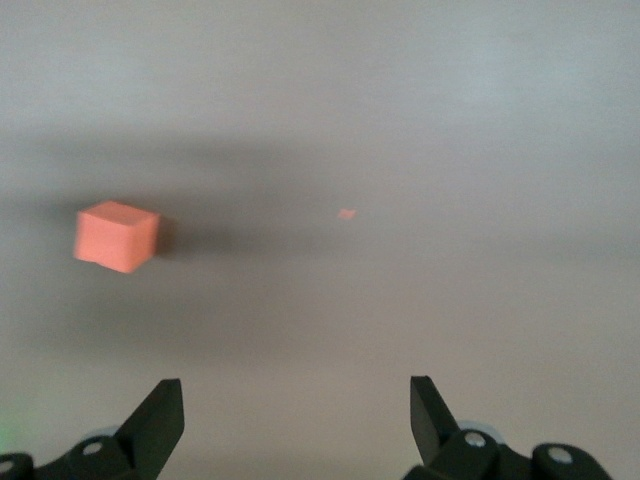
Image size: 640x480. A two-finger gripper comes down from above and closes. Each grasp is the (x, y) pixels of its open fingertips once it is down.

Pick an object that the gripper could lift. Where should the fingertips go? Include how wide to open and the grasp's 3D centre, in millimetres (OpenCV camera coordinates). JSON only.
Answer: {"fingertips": [[94, 202], [138, 269]], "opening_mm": 90, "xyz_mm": [-241, -6, 451]}

